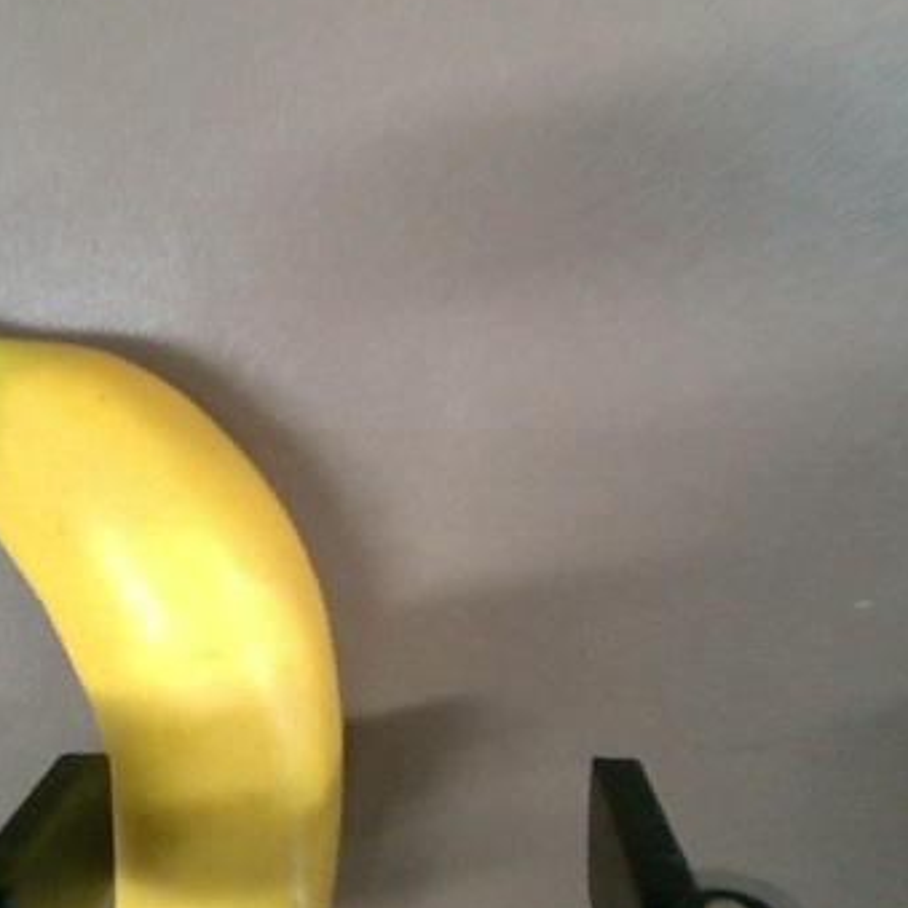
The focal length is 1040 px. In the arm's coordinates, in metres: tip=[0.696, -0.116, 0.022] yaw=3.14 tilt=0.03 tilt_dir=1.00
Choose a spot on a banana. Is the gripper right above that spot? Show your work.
Banana: at (178, 587)
Going straight down, the gripper lands at: (347, 832)
Offset right in the picture ≈ -0.022 m
Offset up in the picture ≈ 0.043 m
Picture right, in the arm's axes = (cos(yaw), sin(yaw)) = (cos(3.14), sin(3.14)) = (-1.000, 0.002)
Picture up, in the arm's axes = (-sin(yaw), cos(yaw)) = (-0.002, -1.000)
Move = offset right × picture right + offset up × picture up = -0.022 × (-1.000, 0.002) + 0.043 × (-0.002, -1.000) = (0.022, -0.043) m
Target = tip + move = (0.696, -0.116) + (0.022, -0.043) = (0.718, -0.159) m
Distance to move = √(0.022² + (-0.043)²) = 0.048 m
Lined up (within 0.02 m)? 0.048 ≥ 0.02, so no
